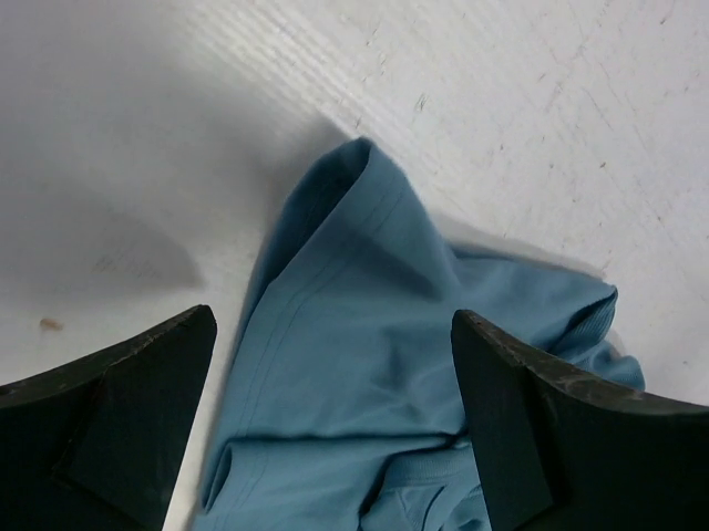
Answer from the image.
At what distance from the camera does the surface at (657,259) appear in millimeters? 274
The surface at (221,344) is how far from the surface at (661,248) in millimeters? 269
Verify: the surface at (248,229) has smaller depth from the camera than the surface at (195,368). Nope.
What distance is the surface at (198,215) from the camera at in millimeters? 150
